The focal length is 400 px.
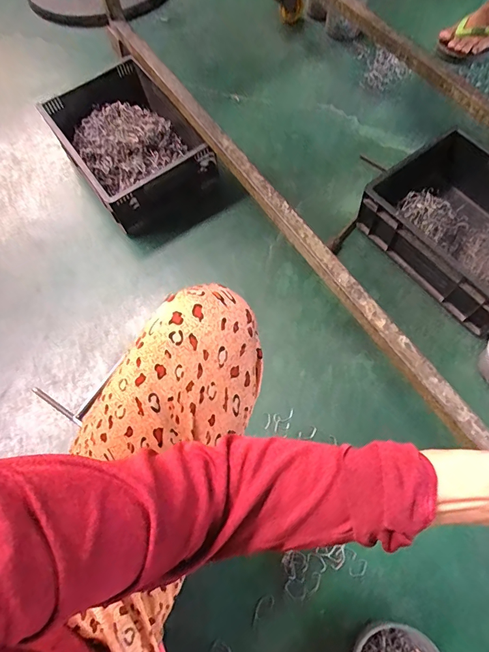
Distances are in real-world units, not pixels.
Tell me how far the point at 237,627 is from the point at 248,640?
2.2 centimetres

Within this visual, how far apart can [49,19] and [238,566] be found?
1.587 metres

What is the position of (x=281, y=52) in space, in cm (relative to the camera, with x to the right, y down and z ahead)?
(10.6, -78.4, 115.3)

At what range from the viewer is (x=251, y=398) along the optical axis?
376mm

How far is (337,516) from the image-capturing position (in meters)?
0.286

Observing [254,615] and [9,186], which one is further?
[9,186]

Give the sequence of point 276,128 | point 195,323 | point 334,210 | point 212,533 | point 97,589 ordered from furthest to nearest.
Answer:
point 276,128
point 334,210
point 195,323
point 212,533
point 97,589

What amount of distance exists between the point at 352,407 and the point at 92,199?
0.721m

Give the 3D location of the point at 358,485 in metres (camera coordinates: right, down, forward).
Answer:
(0.081, 0.114, 0.288)

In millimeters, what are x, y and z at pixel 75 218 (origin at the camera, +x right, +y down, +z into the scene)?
(-372, -238, 886)

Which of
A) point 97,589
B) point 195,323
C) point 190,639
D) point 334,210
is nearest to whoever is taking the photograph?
point 97,589

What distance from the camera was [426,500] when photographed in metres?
0.280

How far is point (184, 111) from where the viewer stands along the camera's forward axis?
0.827 metres

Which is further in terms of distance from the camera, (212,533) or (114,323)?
(114,323)

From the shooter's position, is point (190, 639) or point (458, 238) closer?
point (190, 639)

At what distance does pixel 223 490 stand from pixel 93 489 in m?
0.099

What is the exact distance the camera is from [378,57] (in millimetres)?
1094

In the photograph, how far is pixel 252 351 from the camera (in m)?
0.366

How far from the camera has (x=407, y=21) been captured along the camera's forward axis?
137.8 centimetres

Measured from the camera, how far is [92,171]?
853 mm

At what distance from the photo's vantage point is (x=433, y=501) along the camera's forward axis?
280 millimetres

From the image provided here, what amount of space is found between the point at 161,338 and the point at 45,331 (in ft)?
1.778

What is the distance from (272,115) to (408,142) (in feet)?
1.112
